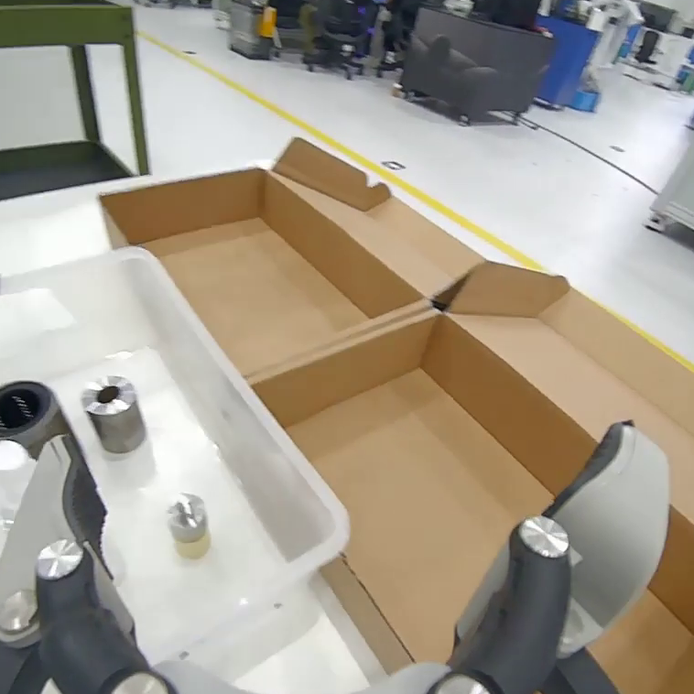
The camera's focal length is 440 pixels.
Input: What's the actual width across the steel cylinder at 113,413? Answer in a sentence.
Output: Edge to edge, the steel cylinder at 113,413 spans 3.3 cm.
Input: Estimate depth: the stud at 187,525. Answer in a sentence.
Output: Relative to the camera, the stud at 187,525 sits at a depth of 27.7 cm.
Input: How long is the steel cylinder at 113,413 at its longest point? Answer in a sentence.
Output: Measured end to end, the steel cylinder at 113,413 is approximately 5.7 cm.
